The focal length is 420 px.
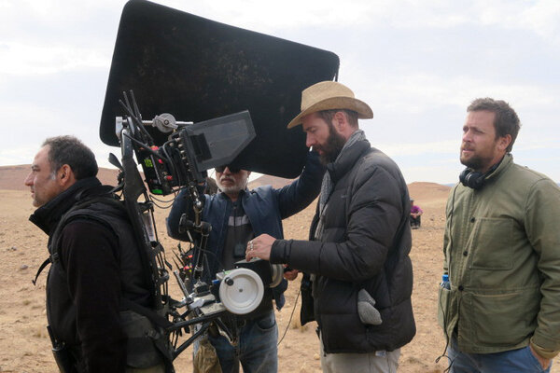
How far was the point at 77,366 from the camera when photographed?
221 centimetres

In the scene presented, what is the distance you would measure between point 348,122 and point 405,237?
78 centimetres

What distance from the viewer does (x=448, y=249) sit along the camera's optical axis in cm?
302

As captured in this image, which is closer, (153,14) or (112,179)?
(153,14)

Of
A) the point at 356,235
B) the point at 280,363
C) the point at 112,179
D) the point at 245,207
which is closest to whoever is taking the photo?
the point at 356,235

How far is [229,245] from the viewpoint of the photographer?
11.0 ft

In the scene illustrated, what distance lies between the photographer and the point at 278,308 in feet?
11.1

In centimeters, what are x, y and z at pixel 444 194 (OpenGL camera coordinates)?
(2001, -96, -5056)

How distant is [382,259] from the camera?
7.25 feet

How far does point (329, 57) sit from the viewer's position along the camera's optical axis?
298cm

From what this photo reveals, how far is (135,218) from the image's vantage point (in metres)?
2.19

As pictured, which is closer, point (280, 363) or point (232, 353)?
point (232, 353)

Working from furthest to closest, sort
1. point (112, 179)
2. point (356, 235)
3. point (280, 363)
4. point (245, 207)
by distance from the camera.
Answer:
point (112, 179), point (280, 363), point (245, 207), point (356, 235)

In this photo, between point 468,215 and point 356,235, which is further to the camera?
point 468,215

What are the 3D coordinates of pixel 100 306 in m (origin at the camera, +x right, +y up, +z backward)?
(-0.85, -0.57, -1.97)

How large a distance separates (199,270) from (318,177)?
3.94 feet

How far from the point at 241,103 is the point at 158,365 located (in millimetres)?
1732

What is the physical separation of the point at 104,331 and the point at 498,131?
2641mm

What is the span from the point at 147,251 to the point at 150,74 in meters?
1.18

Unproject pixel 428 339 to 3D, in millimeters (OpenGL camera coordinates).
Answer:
(2104, -2170, -5883)

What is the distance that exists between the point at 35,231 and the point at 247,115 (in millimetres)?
16670

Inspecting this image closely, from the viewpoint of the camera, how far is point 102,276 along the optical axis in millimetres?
1998

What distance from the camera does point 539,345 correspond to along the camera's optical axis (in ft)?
8.03
